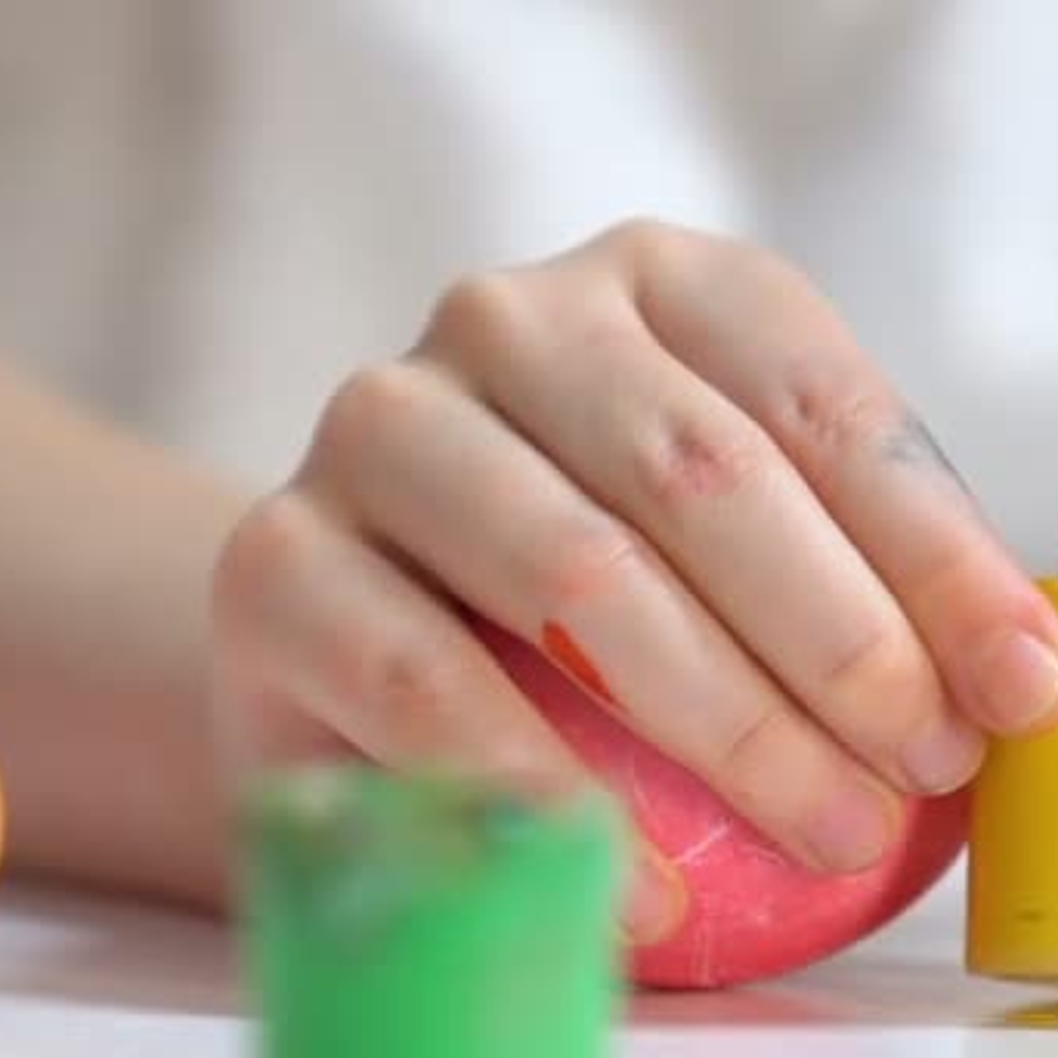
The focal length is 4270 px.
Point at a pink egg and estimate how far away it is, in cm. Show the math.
Position in the image: (728, 852)
Opposite edges: (481, 629), (870, 932)
Apparent size = √((870 − 481)² + (932 − 629)²) = 493 px
True size ≈ 4.9 cm
Distance = focal length × true size / apparent size = 4270 × 4.9 / 493 = 42.4 cm
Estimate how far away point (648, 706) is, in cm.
41.0
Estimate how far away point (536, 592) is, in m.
0.412
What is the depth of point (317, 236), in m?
0.624
